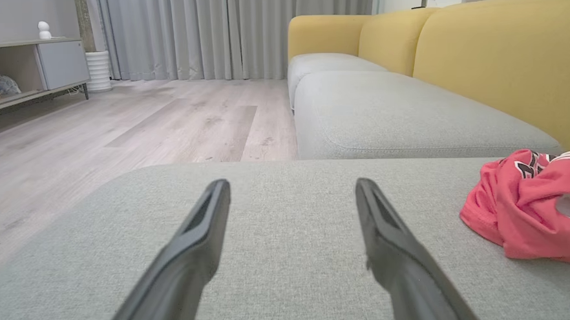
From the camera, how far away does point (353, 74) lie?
4.682 feet

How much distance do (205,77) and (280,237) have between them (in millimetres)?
3658

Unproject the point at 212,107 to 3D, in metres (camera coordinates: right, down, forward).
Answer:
(-0.544, -0.395, 2.380)

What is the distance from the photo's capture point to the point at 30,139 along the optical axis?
5.638 feet

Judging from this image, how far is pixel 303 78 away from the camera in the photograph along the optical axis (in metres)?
1.606

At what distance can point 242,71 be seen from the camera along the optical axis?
3672mm

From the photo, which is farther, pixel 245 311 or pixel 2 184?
pixel 2 184

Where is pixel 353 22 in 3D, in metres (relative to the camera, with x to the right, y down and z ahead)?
(0.580, -1.161, 2.660)

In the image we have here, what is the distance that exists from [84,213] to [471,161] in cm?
52.5

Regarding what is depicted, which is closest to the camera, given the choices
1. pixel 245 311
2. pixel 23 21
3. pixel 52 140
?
pixel 245 311

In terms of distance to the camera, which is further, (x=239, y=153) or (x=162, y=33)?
(x=162, y=33)

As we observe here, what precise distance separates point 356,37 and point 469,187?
259.4 cm

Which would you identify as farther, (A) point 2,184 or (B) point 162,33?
(B) point 162,33

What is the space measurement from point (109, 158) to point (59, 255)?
132.6 centimetres

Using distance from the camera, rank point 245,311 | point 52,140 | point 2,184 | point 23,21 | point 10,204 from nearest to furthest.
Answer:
1. point 245,311
2. point 10,204
3. point 2,184
4. point 52,140
5. point 23,21

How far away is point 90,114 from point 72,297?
234.0 centimetres

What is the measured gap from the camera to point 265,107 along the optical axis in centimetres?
237.1

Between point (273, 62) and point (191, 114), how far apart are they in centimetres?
173.3

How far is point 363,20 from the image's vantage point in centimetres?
264.8

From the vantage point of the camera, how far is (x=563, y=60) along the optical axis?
0.718m

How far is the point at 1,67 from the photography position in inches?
83.56

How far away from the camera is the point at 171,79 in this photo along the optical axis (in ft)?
12.007

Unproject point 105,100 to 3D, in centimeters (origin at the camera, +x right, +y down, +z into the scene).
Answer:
(-147.3, -48.7, 260.4)
